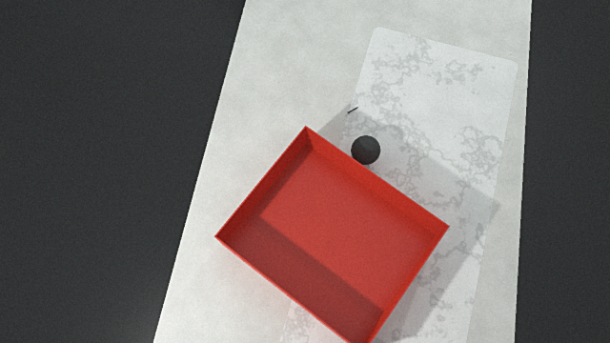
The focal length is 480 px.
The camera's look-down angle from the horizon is 72°.
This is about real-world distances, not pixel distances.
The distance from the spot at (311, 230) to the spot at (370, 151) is 184 millimeters.
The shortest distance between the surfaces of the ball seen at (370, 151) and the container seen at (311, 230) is 19 millimeters.
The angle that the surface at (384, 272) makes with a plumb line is 90°.
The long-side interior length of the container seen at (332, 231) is 304 millimeters.
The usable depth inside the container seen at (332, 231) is 82 millimeters.
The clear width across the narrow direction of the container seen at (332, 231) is 252 millimeters.
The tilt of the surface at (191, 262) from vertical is 90°.
